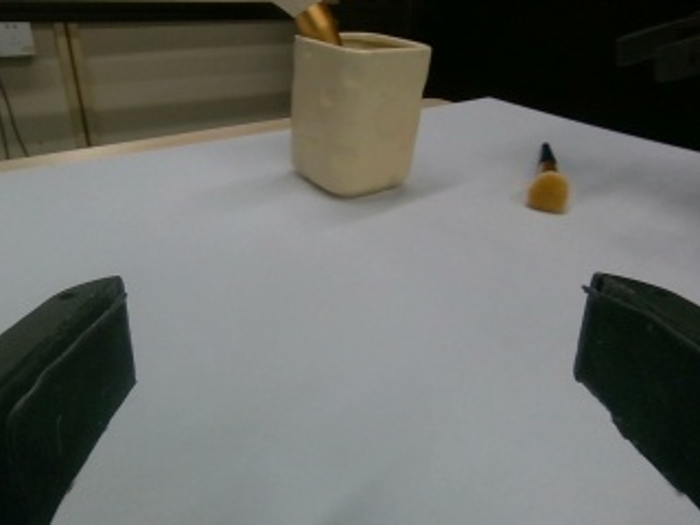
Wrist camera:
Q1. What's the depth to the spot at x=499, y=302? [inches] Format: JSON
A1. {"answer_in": 11.0}

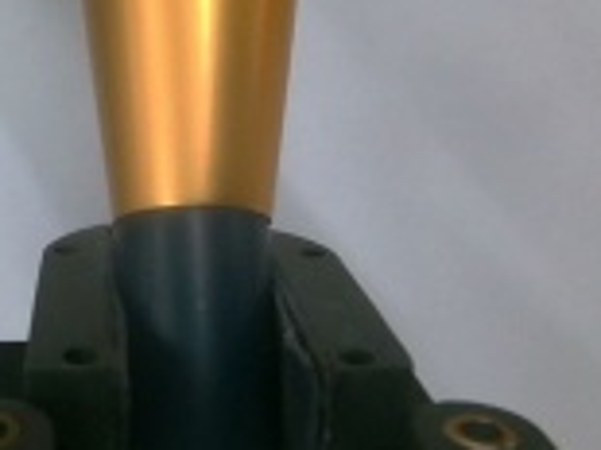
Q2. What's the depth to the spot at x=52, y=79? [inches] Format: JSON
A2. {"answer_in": 7.8}

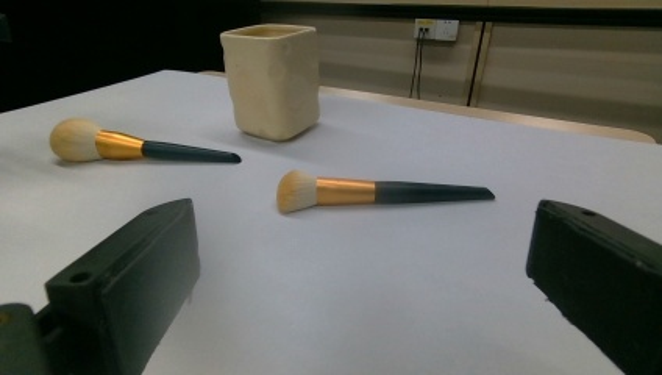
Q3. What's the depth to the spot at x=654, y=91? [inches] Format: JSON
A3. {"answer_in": 45.8}

